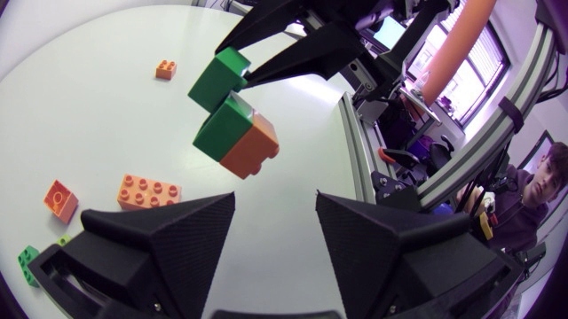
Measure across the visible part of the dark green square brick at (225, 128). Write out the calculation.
Physical size ≈ 1.9 cm
Edges: (211, 115), (237, 139)
Apparent size = sqrt((237 - 211)^2 + (139 - 115)^2) = 35 px
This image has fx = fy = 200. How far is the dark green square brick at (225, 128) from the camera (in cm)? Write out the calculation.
Depth = focal length * physical size / apparent size = 200 * 1.9 / 35 = 10.9 cm
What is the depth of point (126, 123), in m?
0.217
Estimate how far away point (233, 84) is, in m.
0.104
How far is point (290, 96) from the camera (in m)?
0.430
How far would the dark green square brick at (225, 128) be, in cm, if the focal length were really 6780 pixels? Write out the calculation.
Depth = focal length * physical size / apparent size = 6780 * 1.9 / 35 = 368.1 cm
